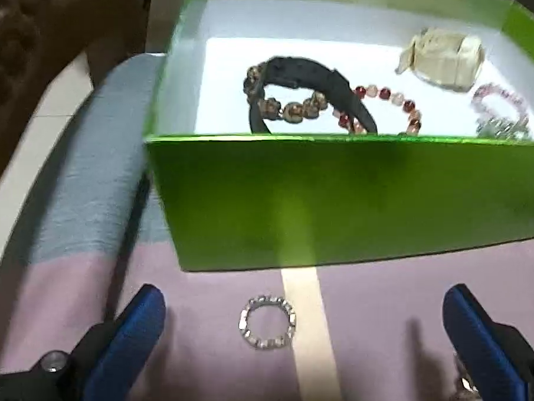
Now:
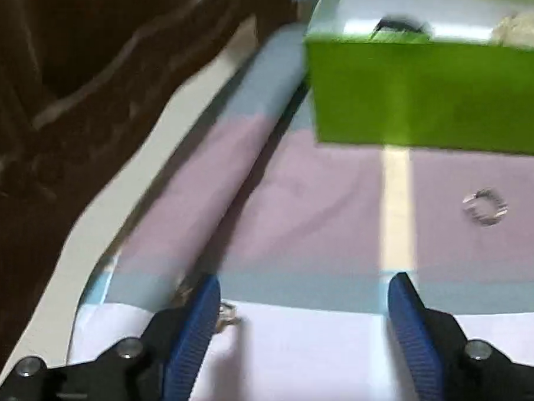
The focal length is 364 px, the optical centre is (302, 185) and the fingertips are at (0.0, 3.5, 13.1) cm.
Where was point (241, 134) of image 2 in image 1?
[69, 296]
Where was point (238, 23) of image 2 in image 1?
[50, 81]
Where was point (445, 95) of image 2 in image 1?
[361, 194]
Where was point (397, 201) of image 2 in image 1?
[312, 364]
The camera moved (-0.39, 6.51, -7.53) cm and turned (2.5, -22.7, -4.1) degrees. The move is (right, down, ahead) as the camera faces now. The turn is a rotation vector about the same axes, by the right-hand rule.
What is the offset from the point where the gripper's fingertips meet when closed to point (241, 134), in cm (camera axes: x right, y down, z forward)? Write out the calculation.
Same point in image 1: (69, 296)
Lens distortion: large, but it has little effect on this depth
With the camera's turn undone = (69, 296) rotated by (-2.5, 22.7, 4.1) degrees = (230, 286)
Disparity in y = 286 - 134 = 152 px
Pixels from centre = 286 - 185 = 101 px
Depth = (focal length × move down - pixels from centre × move ahead) / disparity = (364 × 6.51 - 101 × (-7.53)) / 152 = (2369.64 - (-760.53)) / 152 = 3130.17 / 152 = 20.6 cm
Right of the camera = (x - centre x) × depth / focal length = (241 - 302) × 20.6 / 364 = -3.5 cm
Down from the camera = (y - centre y) × depth / focal length = (134 - 185) × 20.6 / 364 = -2.9 cm
From the fingertips = (right, down, depth) - fingertips = (-3.5, -2.9, 20.6) - (0.0, 3.5, 13.1) = (-3.5, -6.4, 7.5) cm
Would the fingertips close on that exact spot? no
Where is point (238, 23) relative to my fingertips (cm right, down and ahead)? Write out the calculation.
Same point in image 1: (50, 81)
Lens distortion: large, but it has little effect on this depth
With the camera's turn undone = (50, 81) rotated by (-2.5, 22.7, 4.1) degrees = (232, 103)
Disparity in y = 103 - 23 = 80 px
Pixels from centre = 103 - 185 = -82 px
Depth = (focal length × move down - pixels from centre × move ahead) / disparity = (364 × 6.51 - (-82) × (-7.53)) / 80 = (2369.64 - 617.46) / 80 = 1752.18 / 80 = 21.9 cm
Right of the camera ≈ -4.2 cm
Down from the camera ≈ -10.6 cm
From the fingertips = (right, down, depth) - fingertips = (-4.2, -10.6, 21.9) - (0.0, 3.5, 13.1) = (-4.2, -14.1, 8.8) cm
Would the fingertips close on that exact spot? no
